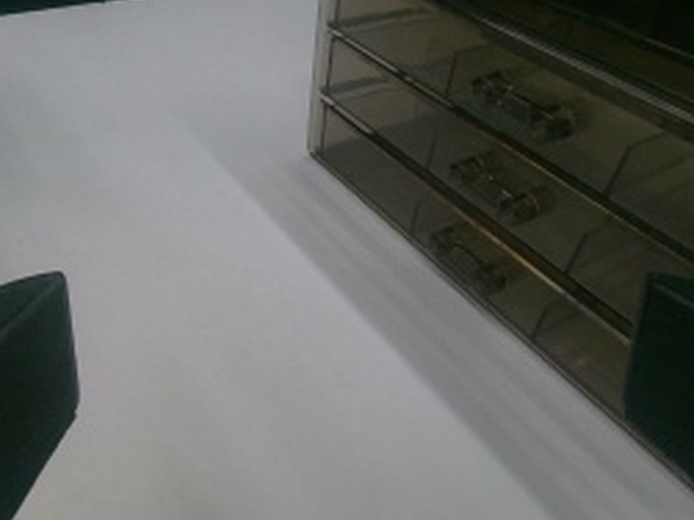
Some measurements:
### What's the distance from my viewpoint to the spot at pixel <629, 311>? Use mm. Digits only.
199

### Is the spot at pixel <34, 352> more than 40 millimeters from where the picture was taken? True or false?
true

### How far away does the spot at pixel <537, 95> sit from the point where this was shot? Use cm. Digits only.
19.9

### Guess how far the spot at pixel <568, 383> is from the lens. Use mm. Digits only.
228

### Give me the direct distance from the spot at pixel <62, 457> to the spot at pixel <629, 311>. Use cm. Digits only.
18.4

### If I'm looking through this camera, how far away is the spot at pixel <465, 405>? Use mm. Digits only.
215

